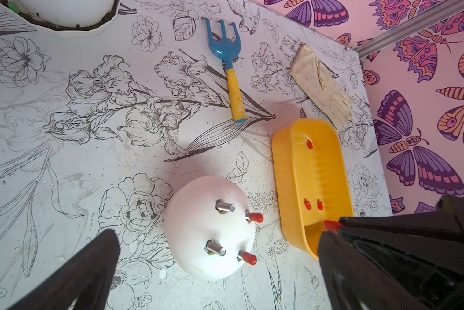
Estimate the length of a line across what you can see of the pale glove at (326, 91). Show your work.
Real span ≈ 24.8 cm
Opposite edges: (296, 56), (350, 119)
Span in pixels = sqrt((350 - 296)^2 + (119 - 56)^2) = 83 px
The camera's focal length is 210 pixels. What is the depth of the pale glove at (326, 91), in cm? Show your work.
Depth = focal length * real span / span in pixels = 210 * 24.8 / 83 = 62.7 cm
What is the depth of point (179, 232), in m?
0.235
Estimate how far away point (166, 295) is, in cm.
28.8
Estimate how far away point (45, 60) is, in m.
0.277
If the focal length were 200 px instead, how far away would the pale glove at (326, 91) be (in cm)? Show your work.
Depth = focal length * real span / span in pixels = 200 * 24.8 / 83 = 59.8 cm
